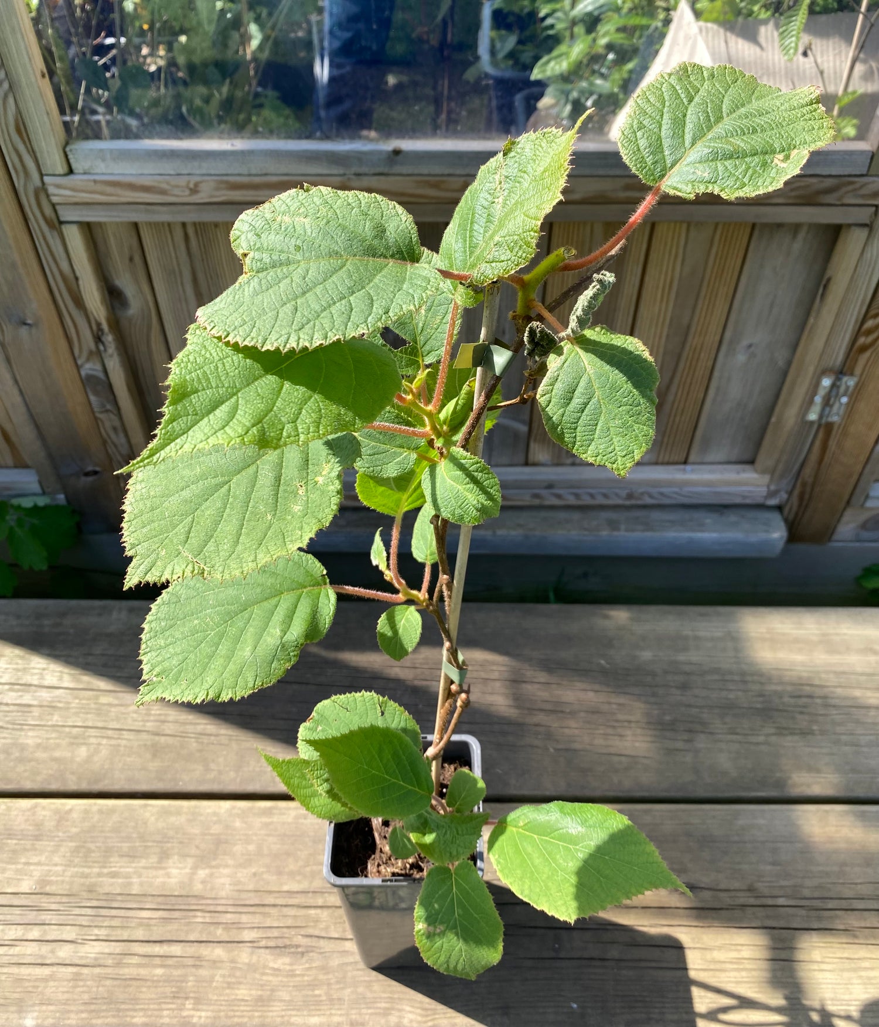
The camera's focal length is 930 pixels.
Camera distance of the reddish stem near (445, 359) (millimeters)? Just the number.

460

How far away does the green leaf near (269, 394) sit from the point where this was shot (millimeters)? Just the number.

405

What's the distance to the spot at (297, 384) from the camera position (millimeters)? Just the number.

408

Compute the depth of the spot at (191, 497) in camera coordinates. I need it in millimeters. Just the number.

454

